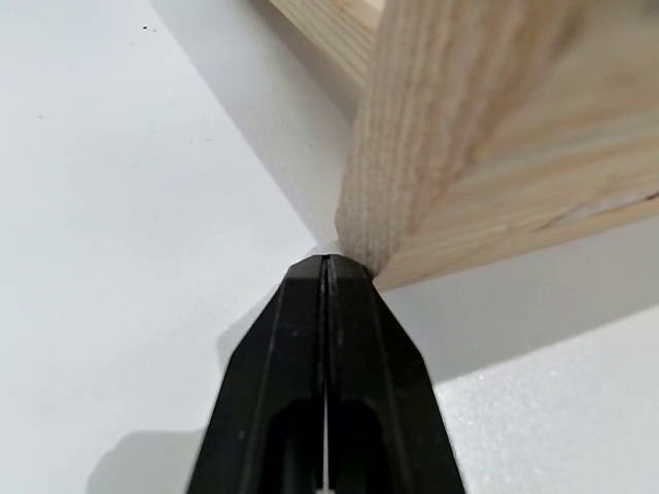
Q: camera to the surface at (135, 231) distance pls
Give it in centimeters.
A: 10.8
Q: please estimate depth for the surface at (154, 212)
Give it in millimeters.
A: 112
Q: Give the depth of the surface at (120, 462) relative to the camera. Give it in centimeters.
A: 7.8
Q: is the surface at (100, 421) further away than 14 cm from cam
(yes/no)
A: no
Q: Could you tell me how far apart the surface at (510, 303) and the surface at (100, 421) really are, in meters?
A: 0.124
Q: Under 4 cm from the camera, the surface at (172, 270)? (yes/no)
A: no
